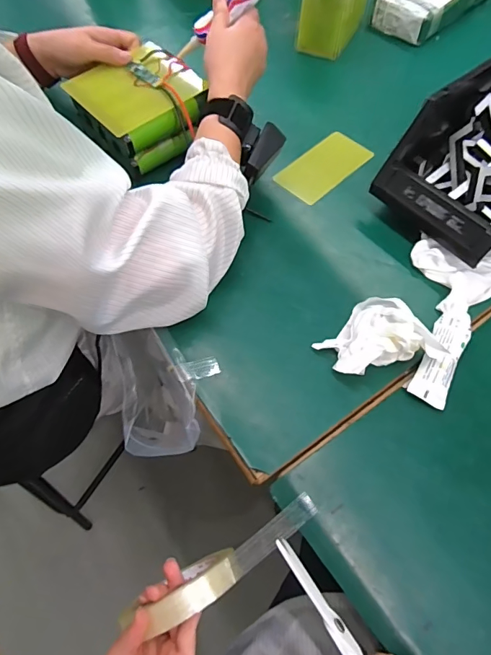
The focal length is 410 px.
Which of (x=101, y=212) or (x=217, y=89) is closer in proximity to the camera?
(x=101, y=212)

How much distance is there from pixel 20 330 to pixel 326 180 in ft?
1.384

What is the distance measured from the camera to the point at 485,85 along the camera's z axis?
0.538 meters

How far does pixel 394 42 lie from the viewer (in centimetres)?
72.3

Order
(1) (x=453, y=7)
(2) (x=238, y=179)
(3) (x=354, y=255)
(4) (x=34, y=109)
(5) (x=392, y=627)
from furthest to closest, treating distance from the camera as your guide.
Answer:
(1) (x=453, y=7)
(3) (x=354, y=255)
(2) (x=238, y=179)
(5) (x=392, y=627)
(4) (x=34, y=109)

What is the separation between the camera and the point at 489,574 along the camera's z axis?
0.343 metres

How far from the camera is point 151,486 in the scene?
1.049m

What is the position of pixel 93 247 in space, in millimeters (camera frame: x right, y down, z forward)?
(-116, -61, 317)

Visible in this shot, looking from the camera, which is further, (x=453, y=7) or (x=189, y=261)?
(x=453, y=7)

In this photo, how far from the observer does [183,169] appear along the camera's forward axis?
0.436m

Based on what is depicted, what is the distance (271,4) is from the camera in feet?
2.401

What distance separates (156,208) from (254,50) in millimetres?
257

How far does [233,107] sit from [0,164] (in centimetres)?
26.2

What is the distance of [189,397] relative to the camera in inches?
15.97

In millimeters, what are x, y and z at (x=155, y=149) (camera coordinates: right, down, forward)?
(-116, -228, 540)

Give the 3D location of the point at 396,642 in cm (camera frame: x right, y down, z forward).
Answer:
(12.1, 25.1, 31.8)

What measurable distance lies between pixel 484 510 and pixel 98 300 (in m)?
0.392

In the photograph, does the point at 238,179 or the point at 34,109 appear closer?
the point at 34,109

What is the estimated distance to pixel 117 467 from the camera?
1.028m

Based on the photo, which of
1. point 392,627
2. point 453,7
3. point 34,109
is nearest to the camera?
point 34,109

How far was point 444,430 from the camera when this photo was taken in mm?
393

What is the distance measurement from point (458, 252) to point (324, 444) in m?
0.261

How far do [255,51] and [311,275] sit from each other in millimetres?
263
